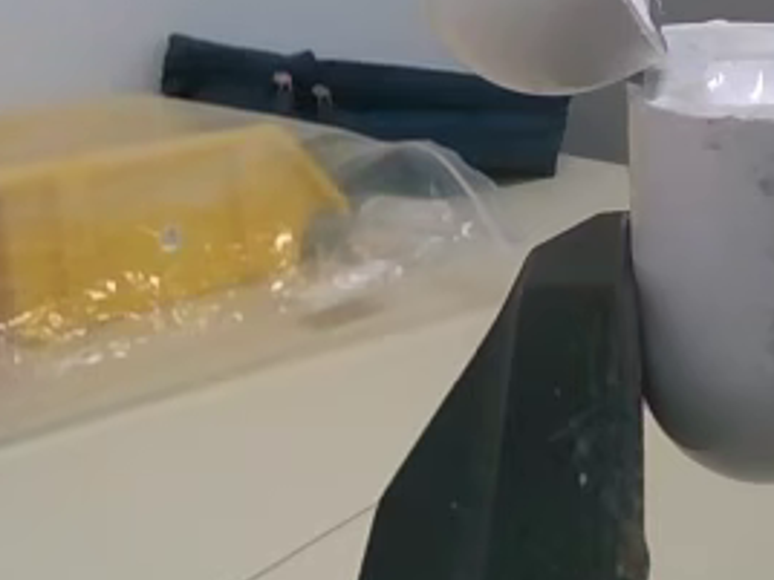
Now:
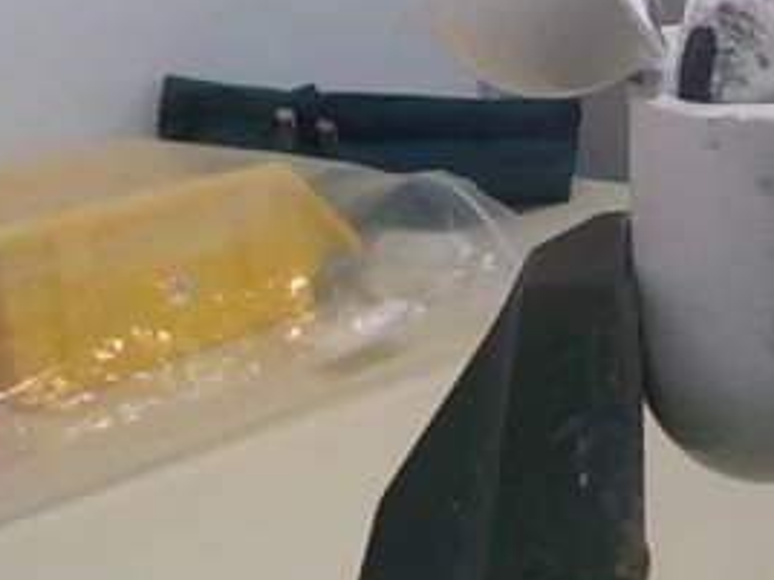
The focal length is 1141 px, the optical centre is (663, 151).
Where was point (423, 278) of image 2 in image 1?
[404, 241]
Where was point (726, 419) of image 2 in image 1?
on the gripper
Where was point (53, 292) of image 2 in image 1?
[53, 234]
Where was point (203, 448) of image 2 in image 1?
[185, 387]
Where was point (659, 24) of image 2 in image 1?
on the gripper
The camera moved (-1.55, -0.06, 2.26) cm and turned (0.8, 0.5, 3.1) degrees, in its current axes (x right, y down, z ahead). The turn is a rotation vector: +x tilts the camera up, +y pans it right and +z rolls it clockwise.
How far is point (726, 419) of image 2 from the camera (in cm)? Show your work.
Match in image 1: it moves with the camera, so can't triangulate
Estimated depth ~ 8.0 cm
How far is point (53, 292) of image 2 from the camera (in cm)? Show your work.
Match in image 1: (53, 234)
Lens distortion: small
With the camera's turn undone = (53, 234) rotated by (-0.8, -0.5, -3.1) degrees = (45, 284)
Disparity in x = 45 - 53 = -8 px, too small to triangulate
Estimated depth ~ 44.2 cm
